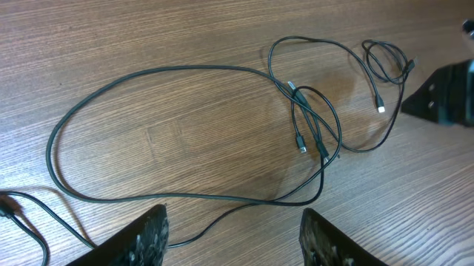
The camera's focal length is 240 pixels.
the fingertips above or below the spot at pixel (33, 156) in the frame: below
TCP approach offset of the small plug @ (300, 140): 0.225 m
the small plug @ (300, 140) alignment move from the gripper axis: right 0.087 m / down 0.084 m
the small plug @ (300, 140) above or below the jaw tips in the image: above
